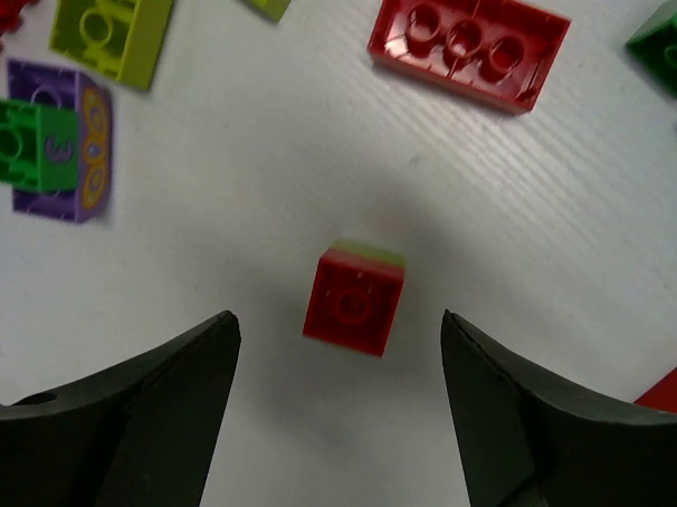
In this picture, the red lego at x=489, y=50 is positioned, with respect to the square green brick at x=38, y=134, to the right.
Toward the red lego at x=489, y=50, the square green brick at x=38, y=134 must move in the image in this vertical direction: up.
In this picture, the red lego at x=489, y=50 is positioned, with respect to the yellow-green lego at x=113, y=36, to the right.
